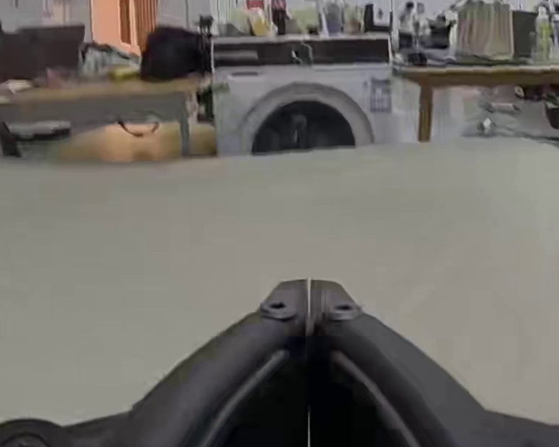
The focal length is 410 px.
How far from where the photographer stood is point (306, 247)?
572 millimetres

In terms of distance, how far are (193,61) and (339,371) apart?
1.26m

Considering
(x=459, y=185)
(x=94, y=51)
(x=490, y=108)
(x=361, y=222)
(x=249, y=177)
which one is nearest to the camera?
(x=361, y=222)

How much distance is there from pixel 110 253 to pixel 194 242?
0.12 meters

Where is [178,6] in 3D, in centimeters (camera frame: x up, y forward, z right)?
(312.9, 541.3, -156.2)

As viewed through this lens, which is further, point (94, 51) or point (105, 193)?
point (94, 51)

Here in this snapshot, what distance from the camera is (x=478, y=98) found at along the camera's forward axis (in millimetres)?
4339

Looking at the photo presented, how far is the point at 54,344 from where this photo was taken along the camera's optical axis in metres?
0.39

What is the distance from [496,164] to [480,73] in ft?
1.73

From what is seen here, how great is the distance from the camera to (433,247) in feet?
1.77

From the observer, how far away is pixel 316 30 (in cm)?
136.2

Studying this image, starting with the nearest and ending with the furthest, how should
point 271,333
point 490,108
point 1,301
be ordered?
point 271,333, point 1,301, point 490,108

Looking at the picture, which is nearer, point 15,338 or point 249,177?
point 15,338

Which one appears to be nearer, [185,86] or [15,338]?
[15,338]

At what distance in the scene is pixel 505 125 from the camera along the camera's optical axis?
3.42 metres

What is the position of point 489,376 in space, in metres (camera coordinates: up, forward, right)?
(-0.146, 0.325, 0.177)

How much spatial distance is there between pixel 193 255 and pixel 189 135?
2.953 ft

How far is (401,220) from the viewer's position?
24.42 inches

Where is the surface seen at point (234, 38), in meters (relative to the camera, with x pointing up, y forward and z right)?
(0.581, 1.211, -0.152)

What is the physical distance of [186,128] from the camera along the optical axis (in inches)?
53.35

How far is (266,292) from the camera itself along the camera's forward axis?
48.1 cm

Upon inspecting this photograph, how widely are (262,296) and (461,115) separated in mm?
4015

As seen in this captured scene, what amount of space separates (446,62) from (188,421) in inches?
56.88
